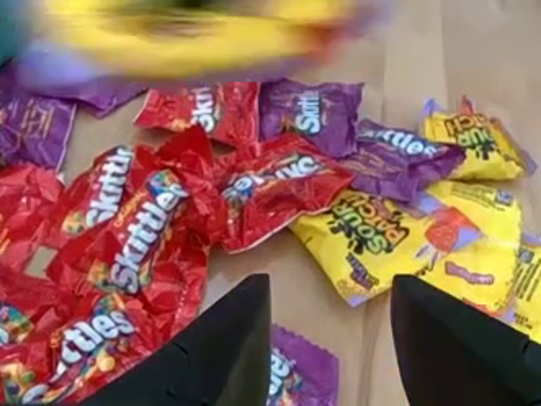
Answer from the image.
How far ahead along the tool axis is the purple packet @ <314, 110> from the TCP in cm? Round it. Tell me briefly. Approximately 22 centimetres.
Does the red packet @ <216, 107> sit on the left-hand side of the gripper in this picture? yes
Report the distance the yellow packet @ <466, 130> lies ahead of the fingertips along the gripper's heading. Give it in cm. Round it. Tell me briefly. Still 22 centimetres.
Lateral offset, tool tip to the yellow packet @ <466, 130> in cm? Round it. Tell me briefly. Roughly 10 centimetres to the right.
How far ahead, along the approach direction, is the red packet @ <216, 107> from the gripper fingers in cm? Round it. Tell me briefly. Looks like 21 centimetres.
